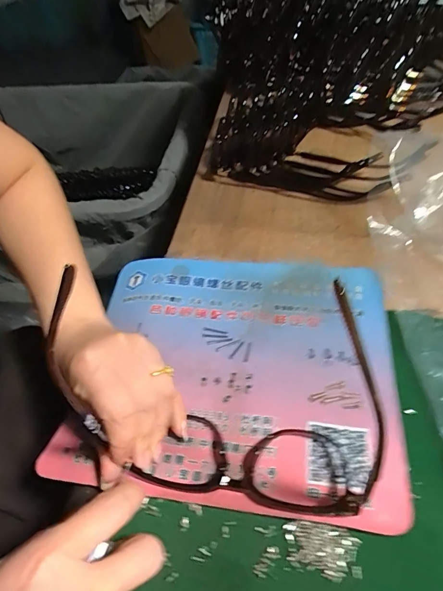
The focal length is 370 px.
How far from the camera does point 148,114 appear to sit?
87.3 cm

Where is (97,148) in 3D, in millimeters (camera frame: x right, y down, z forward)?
(-322, -381, 964)

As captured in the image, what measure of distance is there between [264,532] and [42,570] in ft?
0.39

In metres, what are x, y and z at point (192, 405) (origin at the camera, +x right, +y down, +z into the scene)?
(-0.020, 0.078, 0.262)

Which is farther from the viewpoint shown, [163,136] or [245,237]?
[163,136]

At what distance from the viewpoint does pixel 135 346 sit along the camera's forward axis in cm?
24.5

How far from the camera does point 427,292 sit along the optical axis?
31.3 centimetres

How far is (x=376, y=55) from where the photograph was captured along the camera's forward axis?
47.0cm

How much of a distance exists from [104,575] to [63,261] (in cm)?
23.3

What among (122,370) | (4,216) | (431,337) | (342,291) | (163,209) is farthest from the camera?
(163,209)

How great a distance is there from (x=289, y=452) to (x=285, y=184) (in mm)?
280

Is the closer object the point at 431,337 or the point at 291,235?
the point at 431,337

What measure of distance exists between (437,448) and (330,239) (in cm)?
19.9

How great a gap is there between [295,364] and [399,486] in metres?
0.10

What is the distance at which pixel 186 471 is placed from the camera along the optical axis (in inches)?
9.45

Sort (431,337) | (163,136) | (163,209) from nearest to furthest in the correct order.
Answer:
1. (431,337)
2. (163,209)
3. (163,136)

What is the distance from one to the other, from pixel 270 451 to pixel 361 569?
76 millimetres

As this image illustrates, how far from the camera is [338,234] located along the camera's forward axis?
36.0 centimetres

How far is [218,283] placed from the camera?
336 mm

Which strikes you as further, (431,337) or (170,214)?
(170,214)

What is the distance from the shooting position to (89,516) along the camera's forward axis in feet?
0.60

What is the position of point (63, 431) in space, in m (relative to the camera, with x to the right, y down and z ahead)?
(-0.117, 0.100, 0.274)

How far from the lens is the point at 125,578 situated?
17.1 centimetres
